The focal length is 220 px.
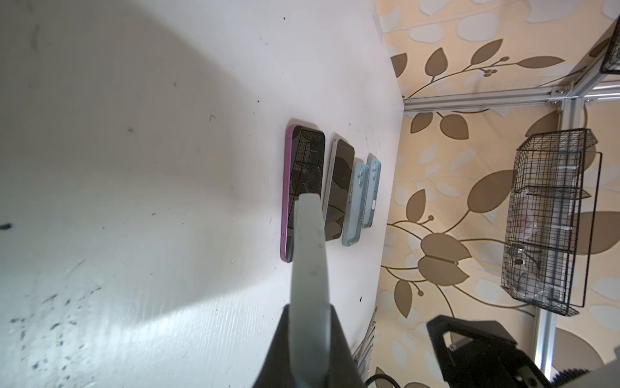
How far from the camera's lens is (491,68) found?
0.552m

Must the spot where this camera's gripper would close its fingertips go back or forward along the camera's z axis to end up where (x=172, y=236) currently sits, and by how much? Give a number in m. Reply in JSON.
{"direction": "forward", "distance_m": 0.050}

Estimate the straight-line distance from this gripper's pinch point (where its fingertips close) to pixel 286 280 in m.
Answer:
0.177

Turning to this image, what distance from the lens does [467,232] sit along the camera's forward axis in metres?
0.662

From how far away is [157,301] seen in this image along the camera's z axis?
0.140m

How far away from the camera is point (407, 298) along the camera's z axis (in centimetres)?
72.3

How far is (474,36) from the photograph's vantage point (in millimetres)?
471

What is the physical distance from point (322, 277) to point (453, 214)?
0.768 metres

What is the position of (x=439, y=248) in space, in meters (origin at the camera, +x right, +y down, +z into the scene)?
(0.419, 0.164, 0.694)

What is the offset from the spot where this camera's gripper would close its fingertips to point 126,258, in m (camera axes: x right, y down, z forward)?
(-0.104, -0.017, 0.029)

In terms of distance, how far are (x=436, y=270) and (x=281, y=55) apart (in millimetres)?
738

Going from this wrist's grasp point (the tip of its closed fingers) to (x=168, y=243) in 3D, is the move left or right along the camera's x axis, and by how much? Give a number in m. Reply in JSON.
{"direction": "left", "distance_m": 0.092}

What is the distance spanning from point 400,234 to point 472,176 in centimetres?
27.9

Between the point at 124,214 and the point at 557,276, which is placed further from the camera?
the point at 557,276

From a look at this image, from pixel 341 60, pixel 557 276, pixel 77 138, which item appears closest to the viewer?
pixel 77 138

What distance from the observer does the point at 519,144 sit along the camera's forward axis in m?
0.625

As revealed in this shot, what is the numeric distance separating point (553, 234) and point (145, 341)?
2.691 feet

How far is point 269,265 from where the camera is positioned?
0.765 feet

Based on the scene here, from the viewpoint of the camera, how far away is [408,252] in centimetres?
73.9

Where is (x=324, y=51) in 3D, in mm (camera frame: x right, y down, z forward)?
(19, -169, 275)

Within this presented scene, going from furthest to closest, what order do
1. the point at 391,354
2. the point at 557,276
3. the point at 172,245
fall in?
1. the point at 391,354
2. the point at 557,276
3. the point at 172,245

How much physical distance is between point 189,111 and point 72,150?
0.203ft

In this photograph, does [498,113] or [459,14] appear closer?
[459,14]

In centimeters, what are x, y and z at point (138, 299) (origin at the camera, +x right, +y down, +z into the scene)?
(-10.4, 6.0, 13.1)

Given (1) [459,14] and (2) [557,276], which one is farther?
(2) [557,276]

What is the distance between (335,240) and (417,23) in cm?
46.9

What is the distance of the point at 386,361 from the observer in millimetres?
734
